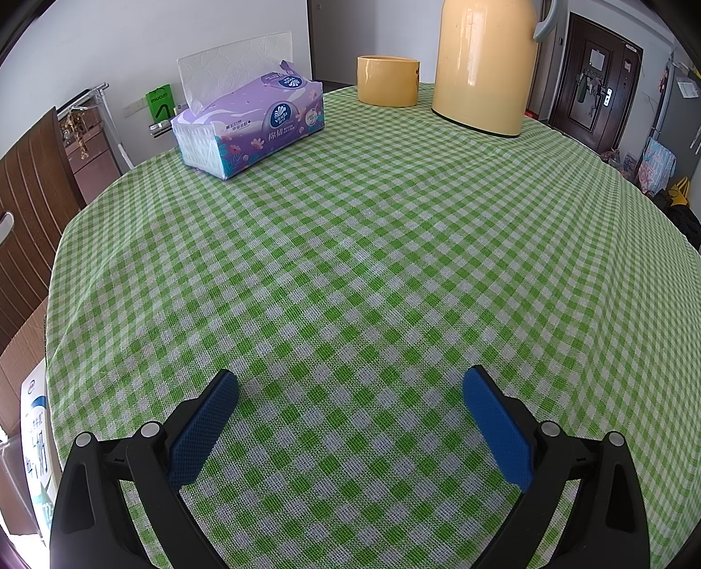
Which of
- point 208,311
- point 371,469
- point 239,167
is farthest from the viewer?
point 239,167

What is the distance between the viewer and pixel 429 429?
10.0cm

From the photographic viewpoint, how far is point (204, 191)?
0.210 meters

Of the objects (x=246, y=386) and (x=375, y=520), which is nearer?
(x=375, y=520)

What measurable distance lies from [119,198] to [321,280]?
28.3 cm

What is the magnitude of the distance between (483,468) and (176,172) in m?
0.353

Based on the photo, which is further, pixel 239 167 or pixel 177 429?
pixel 239 167

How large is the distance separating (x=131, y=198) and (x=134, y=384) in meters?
0.225

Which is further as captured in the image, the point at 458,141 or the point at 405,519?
the point at 458,141

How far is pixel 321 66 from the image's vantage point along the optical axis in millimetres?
2734

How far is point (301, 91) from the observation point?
20.2 cm

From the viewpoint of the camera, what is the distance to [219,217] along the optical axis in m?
0.184

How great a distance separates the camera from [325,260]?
156mm

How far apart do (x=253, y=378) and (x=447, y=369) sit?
0.087 meters

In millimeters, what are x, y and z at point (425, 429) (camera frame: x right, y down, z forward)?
(31, 59, 100)

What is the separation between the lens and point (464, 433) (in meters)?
0.097

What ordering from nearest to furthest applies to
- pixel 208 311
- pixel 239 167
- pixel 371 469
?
1. pixel 371 469
2. pixel 208 311
3. pixel 239 167

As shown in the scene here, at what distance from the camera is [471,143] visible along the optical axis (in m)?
0.261

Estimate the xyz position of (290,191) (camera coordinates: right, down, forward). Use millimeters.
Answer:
(-45, -71, 200)

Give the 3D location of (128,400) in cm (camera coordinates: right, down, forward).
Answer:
(-11.6, 6.0, 10.1)

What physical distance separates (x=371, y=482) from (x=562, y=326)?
0.132 meters

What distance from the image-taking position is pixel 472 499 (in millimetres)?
78

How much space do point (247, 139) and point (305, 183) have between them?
0.219ft
